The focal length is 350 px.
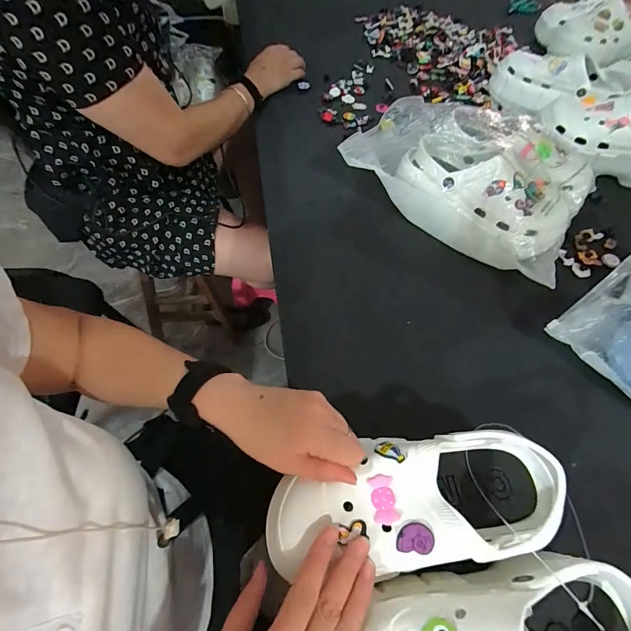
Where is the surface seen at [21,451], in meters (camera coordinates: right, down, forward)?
(-0.174, 0.081, 0.208)

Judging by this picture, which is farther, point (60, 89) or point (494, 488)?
point (60, 89)

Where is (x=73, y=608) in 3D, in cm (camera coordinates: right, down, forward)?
(-14.1, 17.0, 20.4)

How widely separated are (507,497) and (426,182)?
1.339ft

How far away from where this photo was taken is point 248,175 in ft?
3.55

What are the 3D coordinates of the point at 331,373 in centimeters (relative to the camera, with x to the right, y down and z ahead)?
(2.1, 7.8, 47.1)

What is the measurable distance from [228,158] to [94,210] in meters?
0.43

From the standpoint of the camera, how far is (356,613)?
0.24 meters

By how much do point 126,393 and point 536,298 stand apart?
526mm

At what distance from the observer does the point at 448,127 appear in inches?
20.56

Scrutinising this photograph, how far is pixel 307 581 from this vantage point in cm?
24.2

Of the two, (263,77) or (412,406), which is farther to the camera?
(263,77)

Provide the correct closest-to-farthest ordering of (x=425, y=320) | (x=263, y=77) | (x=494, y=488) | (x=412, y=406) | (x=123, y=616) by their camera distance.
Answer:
(x=123, y=616) → (x=494, y=488) → (x=412, y=406) → (x=425, y=320) → (x=263, y=77)

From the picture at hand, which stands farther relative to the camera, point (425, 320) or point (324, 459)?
point (425, 320)

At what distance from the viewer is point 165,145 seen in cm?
59.2

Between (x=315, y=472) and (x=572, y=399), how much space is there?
13.09 inches

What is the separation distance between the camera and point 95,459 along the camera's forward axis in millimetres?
257

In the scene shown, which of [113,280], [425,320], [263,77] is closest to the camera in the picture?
[425,320]

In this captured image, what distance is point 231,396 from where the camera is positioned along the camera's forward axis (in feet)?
1.00

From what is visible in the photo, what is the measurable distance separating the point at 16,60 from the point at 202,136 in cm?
24.8

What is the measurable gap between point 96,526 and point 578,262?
2.164 ft

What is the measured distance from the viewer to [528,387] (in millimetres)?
422

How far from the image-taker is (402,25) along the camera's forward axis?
901 millimetres
